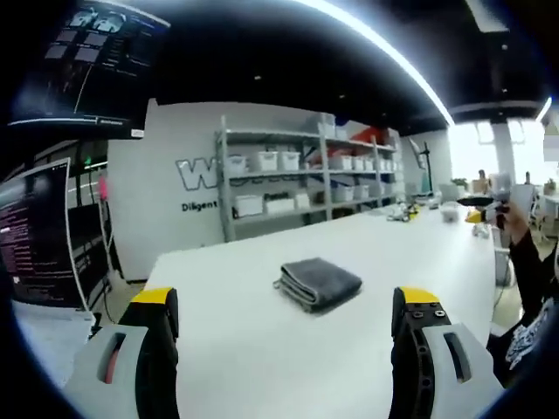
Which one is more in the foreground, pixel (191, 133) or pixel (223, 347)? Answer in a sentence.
That would be pixel (223, 347).
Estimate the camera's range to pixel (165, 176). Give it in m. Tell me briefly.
2.26 metres from the camera.
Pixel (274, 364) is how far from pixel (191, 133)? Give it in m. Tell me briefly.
Roughly 2.94 metres.
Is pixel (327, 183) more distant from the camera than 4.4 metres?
Nope
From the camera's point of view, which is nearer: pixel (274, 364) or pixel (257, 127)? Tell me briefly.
Looks like pixel (274, 364).
